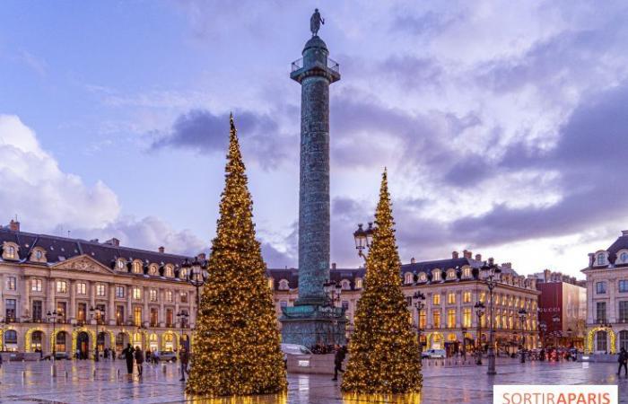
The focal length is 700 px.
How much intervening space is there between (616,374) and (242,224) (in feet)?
75.1

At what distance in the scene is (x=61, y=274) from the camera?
76.5 meters

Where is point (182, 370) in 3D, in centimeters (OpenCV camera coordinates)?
(-486, 621, 2600)

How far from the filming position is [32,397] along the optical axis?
20078mm

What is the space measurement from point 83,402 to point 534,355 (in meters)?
51.5

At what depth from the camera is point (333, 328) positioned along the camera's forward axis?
34000 millimetres

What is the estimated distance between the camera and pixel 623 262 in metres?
71.9

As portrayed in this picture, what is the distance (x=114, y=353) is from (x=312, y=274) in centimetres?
3611

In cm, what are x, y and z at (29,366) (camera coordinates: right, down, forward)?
(-1865, 1078, 4609)

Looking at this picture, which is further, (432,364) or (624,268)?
(624,268)

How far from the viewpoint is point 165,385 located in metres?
24.6

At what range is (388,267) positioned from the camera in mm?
19609

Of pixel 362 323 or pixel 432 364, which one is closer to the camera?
pixel 362 323

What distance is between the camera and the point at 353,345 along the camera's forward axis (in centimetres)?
1958

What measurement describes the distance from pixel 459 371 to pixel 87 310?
5421cm

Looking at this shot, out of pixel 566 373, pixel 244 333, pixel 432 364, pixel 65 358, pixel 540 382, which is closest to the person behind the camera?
pixel 244 333

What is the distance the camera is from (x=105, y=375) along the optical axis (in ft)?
106

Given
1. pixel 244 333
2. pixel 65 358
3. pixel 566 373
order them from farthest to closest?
pixel 65 358 > pixel 566 373 > pixel 244 333

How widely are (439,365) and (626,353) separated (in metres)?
14.9

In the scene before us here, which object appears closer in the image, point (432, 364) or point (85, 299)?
point (432, 364)

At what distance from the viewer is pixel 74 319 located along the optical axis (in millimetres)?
77062

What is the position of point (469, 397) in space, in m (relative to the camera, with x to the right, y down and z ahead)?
(4.34, 5.44, 19.62)

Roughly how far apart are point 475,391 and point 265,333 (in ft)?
24.0
